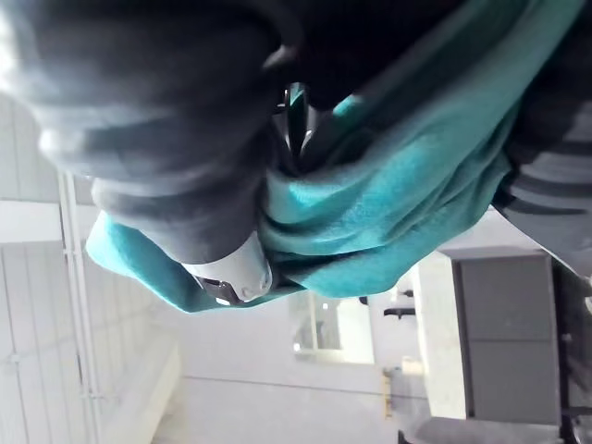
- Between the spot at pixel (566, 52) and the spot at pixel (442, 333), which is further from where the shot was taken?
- the spot at pixel (442, 333)
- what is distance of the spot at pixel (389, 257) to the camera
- The depth is 9.1 cm.
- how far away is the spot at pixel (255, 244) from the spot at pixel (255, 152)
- Close to 2.7 cm.
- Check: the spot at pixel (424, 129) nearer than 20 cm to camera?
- yep
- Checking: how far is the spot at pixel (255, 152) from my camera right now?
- About 6.2 cm.
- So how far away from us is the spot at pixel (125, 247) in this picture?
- Close to 8.7 cm.
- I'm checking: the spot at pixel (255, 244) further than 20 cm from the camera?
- nope
